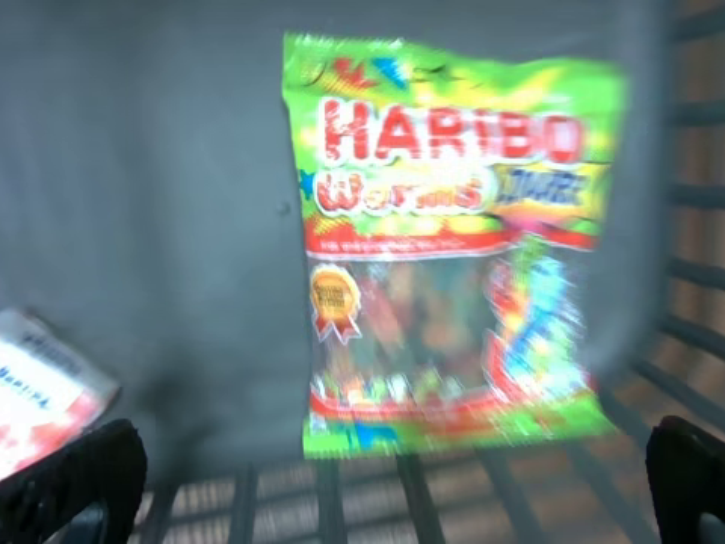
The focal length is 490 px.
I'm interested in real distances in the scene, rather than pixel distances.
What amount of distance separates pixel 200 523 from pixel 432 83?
0.21 metres

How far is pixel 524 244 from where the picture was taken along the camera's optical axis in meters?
0.21

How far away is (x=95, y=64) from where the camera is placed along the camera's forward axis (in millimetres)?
196

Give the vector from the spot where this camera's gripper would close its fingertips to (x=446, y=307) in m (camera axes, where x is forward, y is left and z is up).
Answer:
(0.116, -0.030, 0.018)

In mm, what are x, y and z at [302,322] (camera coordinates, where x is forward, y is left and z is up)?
(224, 26, -23)

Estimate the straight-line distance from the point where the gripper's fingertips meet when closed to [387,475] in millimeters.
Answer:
135

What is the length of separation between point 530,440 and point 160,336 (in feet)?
0.57

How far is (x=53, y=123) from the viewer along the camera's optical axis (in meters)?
0.20

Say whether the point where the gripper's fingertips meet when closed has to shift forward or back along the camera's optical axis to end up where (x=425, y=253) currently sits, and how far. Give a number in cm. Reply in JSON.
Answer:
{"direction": "forward", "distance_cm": 10.7}

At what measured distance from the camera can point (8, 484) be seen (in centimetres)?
7.1

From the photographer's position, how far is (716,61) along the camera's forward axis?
188mm

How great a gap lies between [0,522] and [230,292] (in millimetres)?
156

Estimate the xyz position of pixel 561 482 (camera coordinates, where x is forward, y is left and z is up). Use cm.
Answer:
(20.2, -8.4, -9.0)

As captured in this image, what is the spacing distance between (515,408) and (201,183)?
0.17 m

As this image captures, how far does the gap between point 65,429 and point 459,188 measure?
0.18 meters

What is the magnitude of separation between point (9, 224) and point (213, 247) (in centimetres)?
7.9

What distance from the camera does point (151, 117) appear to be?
0.20m

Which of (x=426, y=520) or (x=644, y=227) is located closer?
(x=426, y=520)

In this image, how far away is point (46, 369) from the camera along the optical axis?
0.20 m

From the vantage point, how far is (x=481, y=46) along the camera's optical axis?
20.6 cm

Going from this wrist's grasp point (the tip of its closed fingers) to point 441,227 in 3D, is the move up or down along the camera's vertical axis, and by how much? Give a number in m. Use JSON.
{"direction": "up", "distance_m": 0.052}

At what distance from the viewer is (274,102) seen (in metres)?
0.20

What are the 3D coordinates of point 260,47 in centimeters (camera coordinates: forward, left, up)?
(19.9, 4.1, 9.0)

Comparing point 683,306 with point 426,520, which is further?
point 683,306
